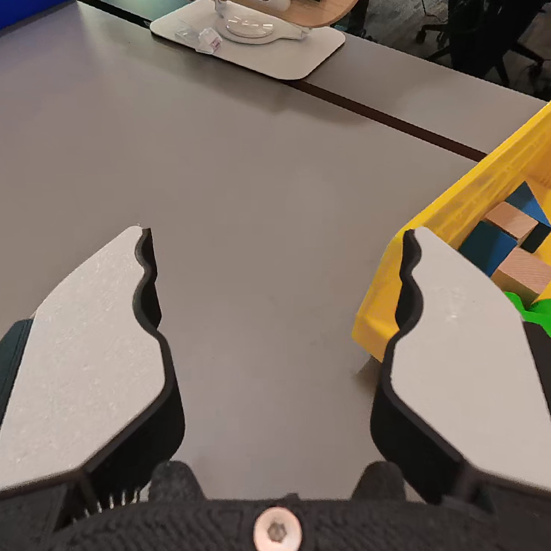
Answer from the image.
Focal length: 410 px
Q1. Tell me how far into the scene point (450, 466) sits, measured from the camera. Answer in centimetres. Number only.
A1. 6.5

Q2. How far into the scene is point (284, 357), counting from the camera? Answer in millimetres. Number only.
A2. 262

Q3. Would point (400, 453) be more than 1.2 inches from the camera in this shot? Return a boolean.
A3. true

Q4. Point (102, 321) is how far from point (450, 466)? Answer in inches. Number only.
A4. 2.8

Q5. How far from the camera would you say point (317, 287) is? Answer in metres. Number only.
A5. 0.295

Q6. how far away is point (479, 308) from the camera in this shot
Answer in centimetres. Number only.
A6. 9.1

